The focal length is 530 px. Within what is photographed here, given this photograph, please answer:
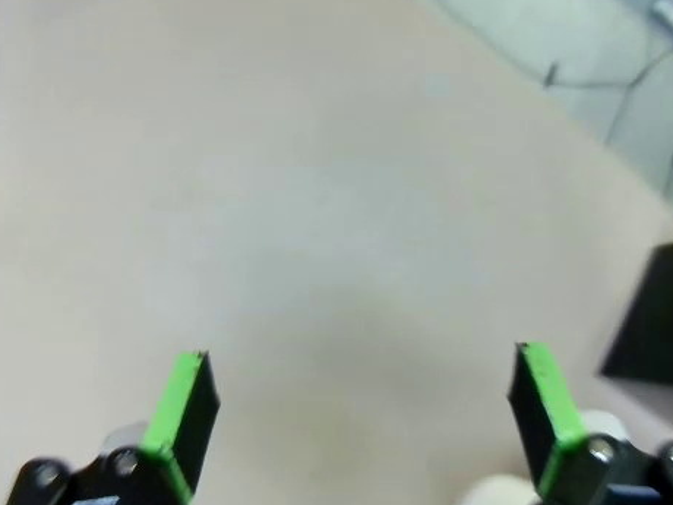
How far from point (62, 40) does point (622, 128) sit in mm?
1470

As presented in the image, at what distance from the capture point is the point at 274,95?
0.342 metres

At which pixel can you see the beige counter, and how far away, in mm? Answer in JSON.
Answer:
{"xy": [231, 155], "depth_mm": 336}

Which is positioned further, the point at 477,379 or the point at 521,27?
the point at 521,27

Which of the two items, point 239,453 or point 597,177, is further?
point 597,177

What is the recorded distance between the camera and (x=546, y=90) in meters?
1.342

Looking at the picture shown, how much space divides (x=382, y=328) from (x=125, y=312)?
0.542ft

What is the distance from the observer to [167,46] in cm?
33.6

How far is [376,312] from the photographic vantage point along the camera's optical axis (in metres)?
0.340

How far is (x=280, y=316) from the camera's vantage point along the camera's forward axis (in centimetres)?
33.2

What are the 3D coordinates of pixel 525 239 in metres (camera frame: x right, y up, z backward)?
(0.132, 0.008, -0.357)

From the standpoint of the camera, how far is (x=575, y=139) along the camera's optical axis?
369mm

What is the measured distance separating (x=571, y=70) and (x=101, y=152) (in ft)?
4.594

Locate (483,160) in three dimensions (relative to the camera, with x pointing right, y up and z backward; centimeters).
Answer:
(10.2, 6.3, -35.8)

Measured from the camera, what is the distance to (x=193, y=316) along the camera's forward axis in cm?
32.5

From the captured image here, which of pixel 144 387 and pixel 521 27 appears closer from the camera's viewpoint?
pixel 144 387

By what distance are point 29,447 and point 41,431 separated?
16mm

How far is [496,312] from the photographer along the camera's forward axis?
35.0 centimetres
